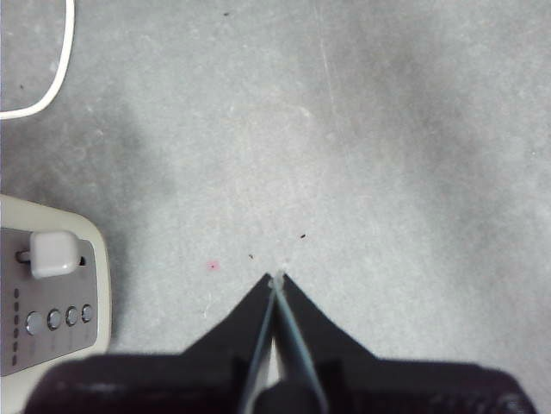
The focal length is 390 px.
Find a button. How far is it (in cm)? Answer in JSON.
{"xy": [54, 252], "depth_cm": 23.7}
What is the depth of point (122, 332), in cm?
35.4
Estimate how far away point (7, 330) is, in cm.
21.6
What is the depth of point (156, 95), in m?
0.391
